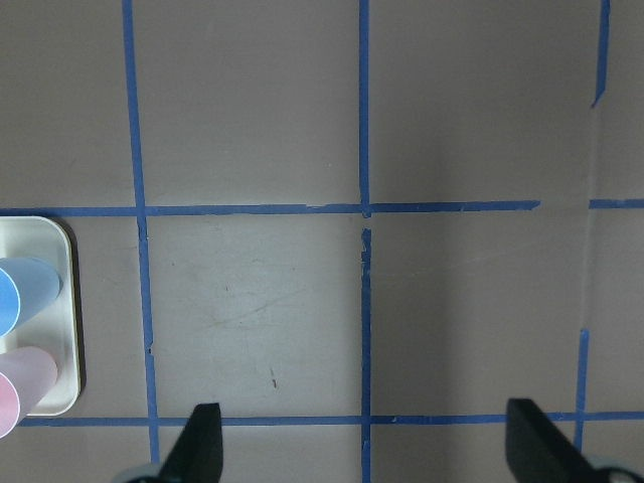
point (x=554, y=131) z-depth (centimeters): 49
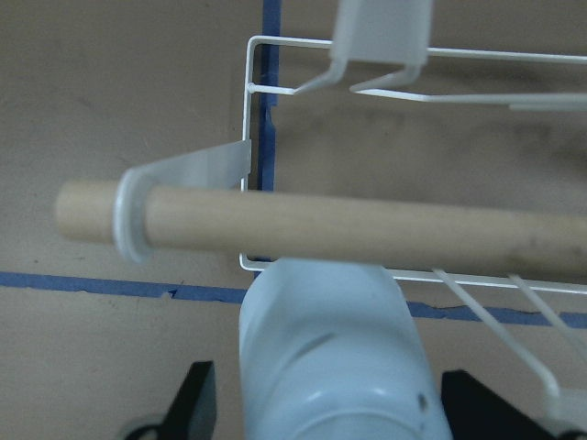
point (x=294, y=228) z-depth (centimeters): 8
